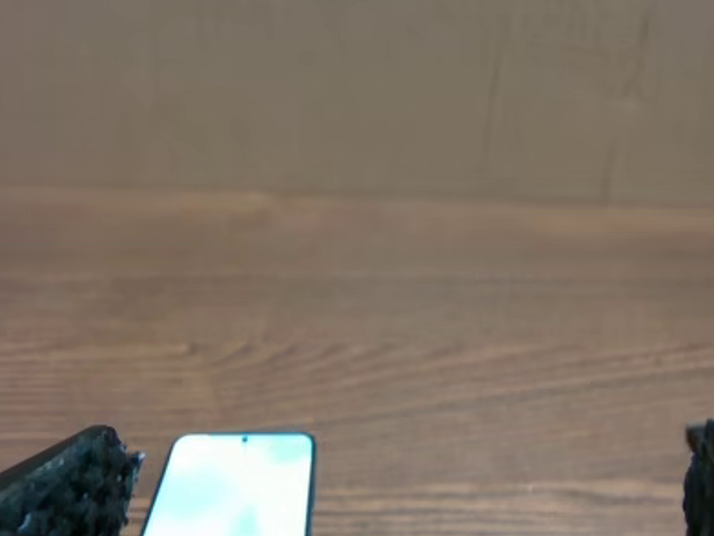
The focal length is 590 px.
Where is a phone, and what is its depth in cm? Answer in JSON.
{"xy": [226, 525], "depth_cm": 27.3}
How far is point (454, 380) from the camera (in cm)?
38.4
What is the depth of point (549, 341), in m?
0.431
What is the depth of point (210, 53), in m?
0.552
